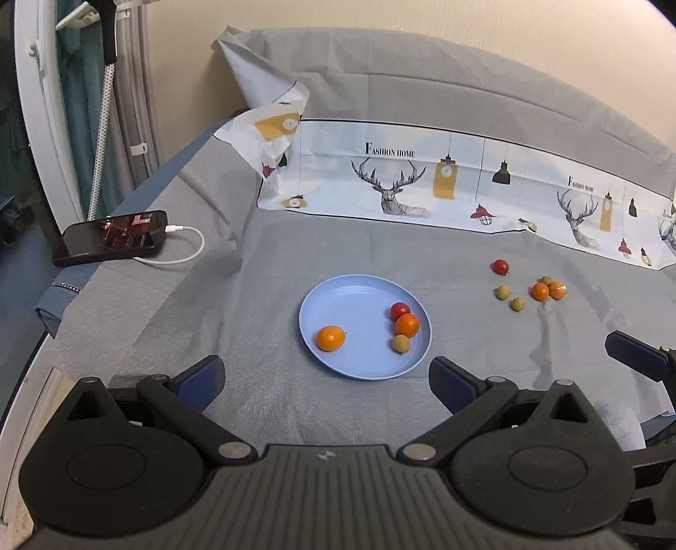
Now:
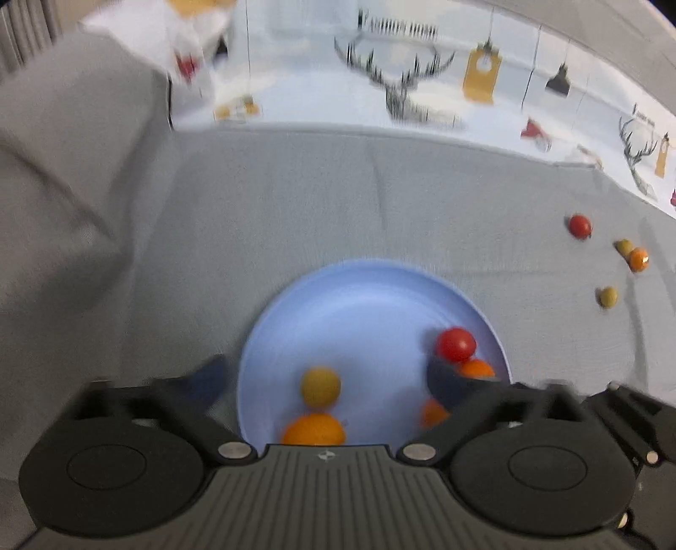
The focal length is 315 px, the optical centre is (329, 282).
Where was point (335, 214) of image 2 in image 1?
[347, 258]
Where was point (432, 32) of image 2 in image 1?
[410, 155]
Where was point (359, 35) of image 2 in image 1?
[367, 158]
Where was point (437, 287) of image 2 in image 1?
[394, 286]
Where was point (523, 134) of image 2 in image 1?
[472, 216]
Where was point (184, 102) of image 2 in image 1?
[265, 193]
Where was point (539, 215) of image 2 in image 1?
[471, 261]
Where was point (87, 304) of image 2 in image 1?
[224, 276]
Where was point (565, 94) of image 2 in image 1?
[508, 183]
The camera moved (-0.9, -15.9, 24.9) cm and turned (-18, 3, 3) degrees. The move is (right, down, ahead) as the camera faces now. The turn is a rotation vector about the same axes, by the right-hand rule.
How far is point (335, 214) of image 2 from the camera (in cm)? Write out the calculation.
Same point in image 1: (347, 258)
Lens distortion: small
Without the rotation = (347, 258) rotated by (18, -3, -3) degrees = (327, 152)
Parallax in y = 152 - 214 = -62 px
Pixels from centre = 152 - 282 = -130 px
Depth = (focal length × move down - pixels from centre × move ahead) / parallax = (315 × (-15.9) - (-130) × 24.9) / (-62) = (-5008.5 - (-3237)) / (-62) = -1771.5 / (-62) = 28.6 cm
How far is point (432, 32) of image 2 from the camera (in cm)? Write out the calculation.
Same point in image 1: (410, 155)
Lens distortion: too large to triangulate
Depth by eye ≈ 34.8 cm
